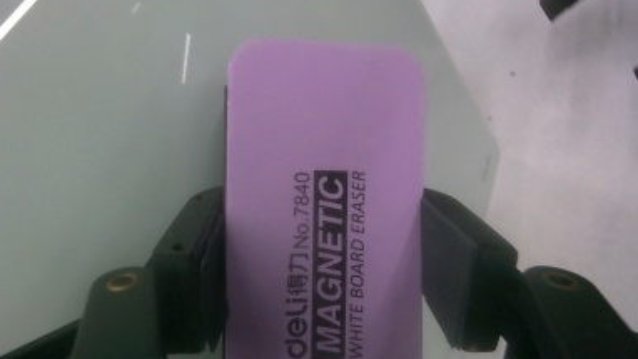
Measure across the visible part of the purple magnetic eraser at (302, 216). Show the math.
Actual size ≈ 4.4 cm
Edges: (226, 216), (418, 217)
Size in the image = √((418 − 226)² + (217 − 216)²) = 192 px
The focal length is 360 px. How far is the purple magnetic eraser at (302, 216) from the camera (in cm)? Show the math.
Depth = focal length × actual size / size in the image = 360 × 4.4 / 192 = 8.3 cm
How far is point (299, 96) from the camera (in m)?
0.08
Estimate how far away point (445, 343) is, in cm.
20.0
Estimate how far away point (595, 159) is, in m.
0.23
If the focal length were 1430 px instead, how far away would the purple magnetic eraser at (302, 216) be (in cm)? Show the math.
Depth = focal length × actual size / size in the image = 1430 × 4.4 / 192 = 32.8 cm
